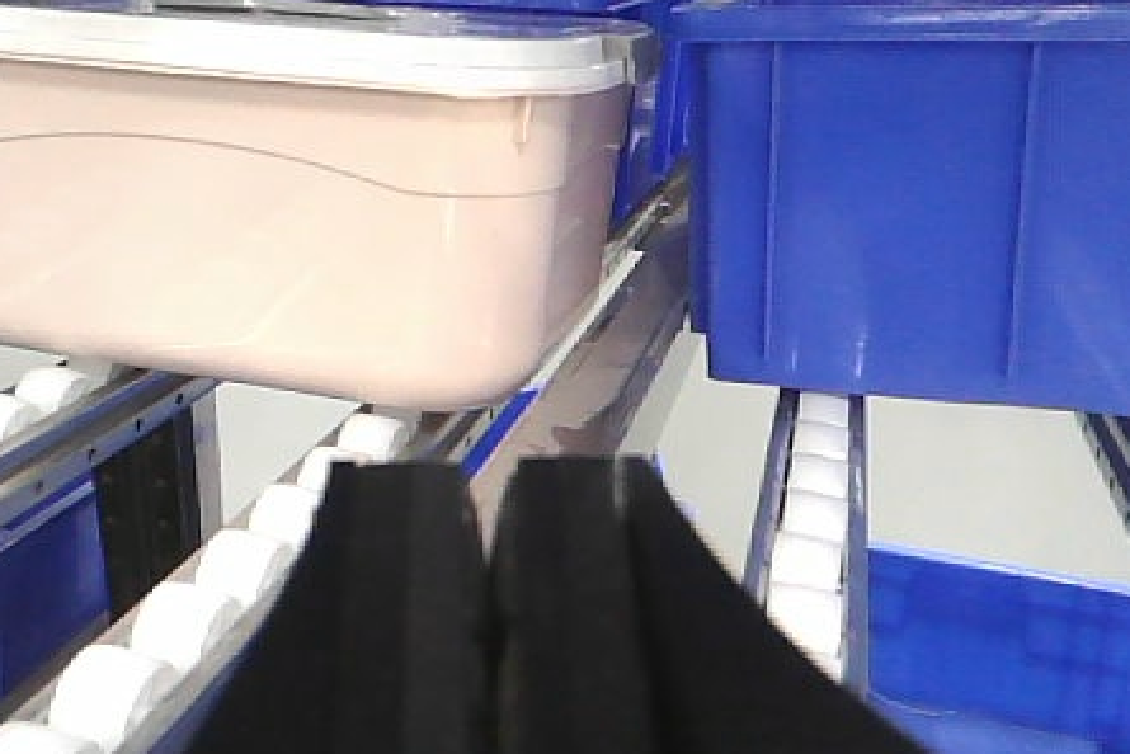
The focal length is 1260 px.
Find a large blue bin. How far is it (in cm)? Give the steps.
Location: (973, 191)
Edges: (983, 1), (983, 402)
Size in the image = 402 - 1 = 401 px
Real size ~ 16.6 cm
Distance = focal length * real size / size in the image = 1260 * 16.6 / 401 = 52.2 cm
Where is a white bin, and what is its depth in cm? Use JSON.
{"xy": [262, 206], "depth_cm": 48.6}
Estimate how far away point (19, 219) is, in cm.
52.7
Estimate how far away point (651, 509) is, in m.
0.108
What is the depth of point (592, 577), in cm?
9.8
